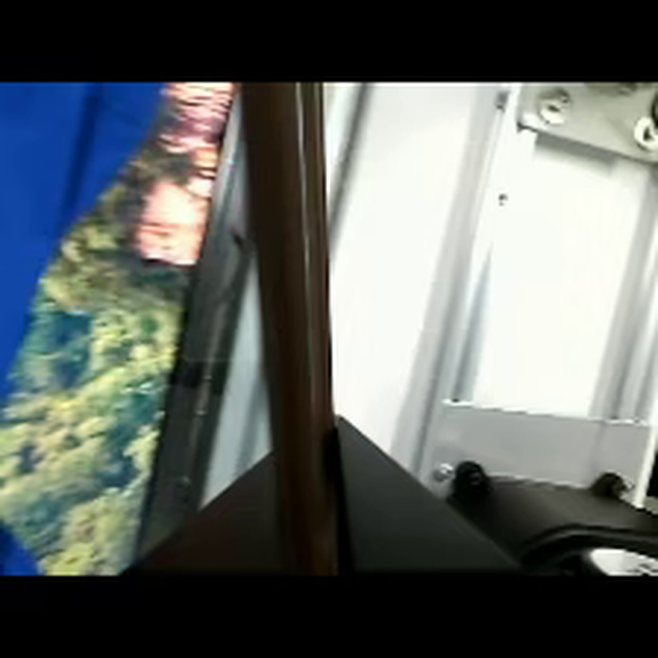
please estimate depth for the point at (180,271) 35.9 centimetres
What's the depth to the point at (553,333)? 43.0 centimetres
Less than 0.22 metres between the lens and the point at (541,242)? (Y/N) N
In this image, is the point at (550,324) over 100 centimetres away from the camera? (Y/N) N
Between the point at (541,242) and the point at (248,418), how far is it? 20.1 centimetres
